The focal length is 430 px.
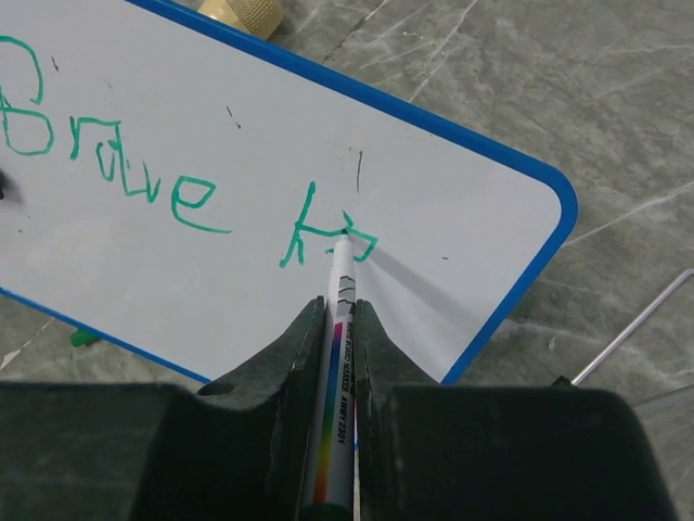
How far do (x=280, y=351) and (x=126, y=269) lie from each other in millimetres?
180

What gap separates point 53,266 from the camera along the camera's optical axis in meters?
0.25

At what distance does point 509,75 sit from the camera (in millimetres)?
290

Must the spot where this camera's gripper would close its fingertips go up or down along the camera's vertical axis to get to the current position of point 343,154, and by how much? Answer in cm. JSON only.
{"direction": "up", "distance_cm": 6.1}

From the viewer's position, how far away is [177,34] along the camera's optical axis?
166mm

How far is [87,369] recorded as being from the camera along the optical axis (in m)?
0.33

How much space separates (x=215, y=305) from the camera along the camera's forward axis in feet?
0.78

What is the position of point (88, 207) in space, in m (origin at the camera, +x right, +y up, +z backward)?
(-0.141, 0.027, -0.222)

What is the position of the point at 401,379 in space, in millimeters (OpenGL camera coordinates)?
(9, -24, -83)

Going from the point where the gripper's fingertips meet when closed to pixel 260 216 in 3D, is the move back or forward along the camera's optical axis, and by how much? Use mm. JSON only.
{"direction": "forward", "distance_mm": 52}

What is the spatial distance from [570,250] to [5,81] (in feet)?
1.04

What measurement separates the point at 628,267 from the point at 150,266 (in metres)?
0.28

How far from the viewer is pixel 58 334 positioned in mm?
342

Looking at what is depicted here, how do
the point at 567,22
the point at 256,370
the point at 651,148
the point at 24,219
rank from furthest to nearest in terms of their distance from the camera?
the point at 567,22 → the point at 651,148 → the point at 24,219 → the point at 256,370

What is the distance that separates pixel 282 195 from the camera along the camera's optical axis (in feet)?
0.63

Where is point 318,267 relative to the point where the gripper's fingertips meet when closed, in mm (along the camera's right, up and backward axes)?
(-13, 14, -59)

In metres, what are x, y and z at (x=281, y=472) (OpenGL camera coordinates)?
(-0.011, -0.033, -0.065)

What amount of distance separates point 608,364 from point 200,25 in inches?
11.01

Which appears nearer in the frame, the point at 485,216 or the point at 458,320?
the point at 485,216

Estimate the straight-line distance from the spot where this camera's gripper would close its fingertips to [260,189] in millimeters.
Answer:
77

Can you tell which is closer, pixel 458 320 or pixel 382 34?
pixel 458 320

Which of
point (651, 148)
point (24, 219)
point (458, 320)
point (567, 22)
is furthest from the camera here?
point (567, 22)

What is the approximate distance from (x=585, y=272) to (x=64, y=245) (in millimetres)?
312

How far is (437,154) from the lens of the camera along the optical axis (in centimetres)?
16.7

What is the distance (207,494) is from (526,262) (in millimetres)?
163

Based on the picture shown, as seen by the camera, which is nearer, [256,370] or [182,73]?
[256,370]

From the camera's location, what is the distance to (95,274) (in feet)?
0.81
